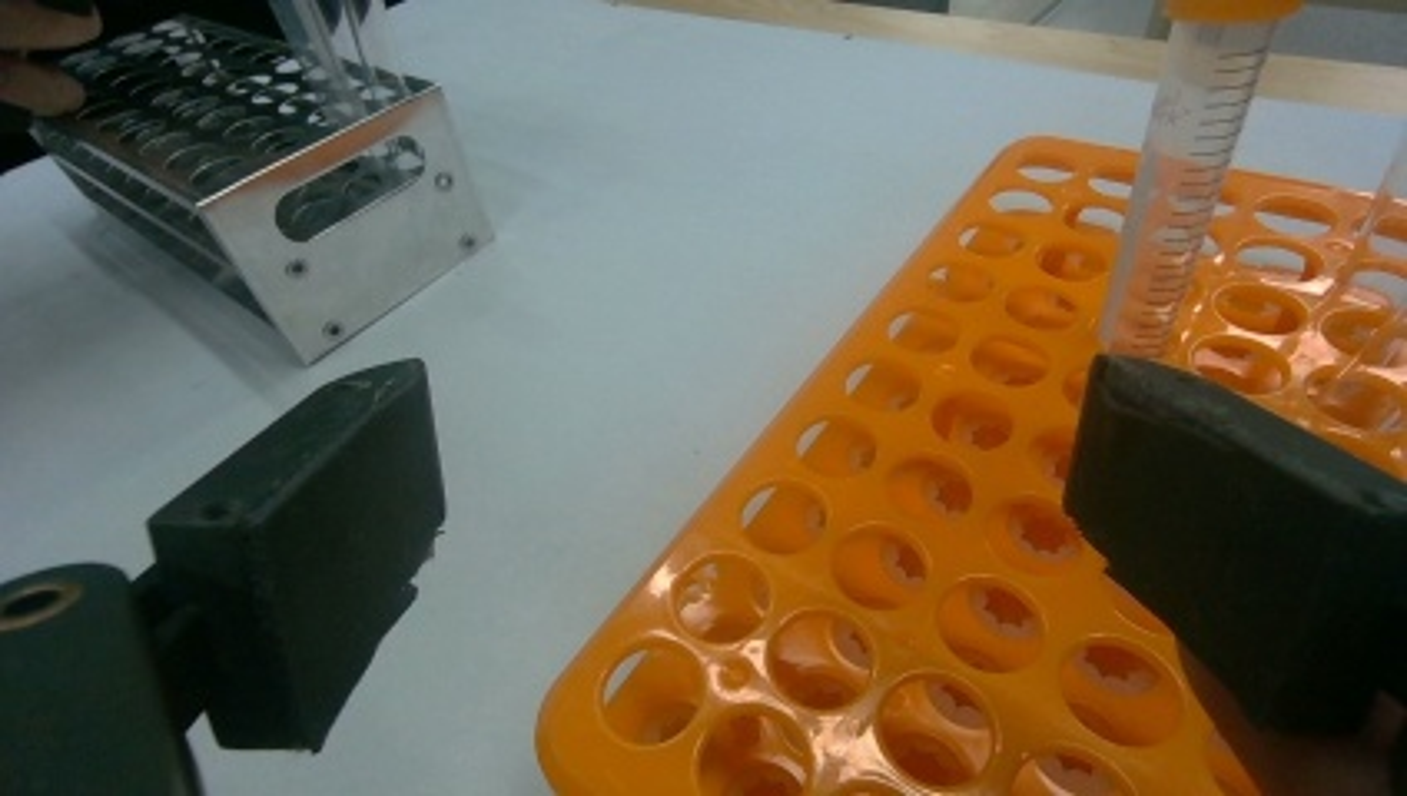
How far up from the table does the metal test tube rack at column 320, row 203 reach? It stands 3.0 in high.
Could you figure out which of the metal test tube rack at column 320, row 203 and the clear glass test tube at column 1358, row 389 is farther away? That's the metal test tube rack.
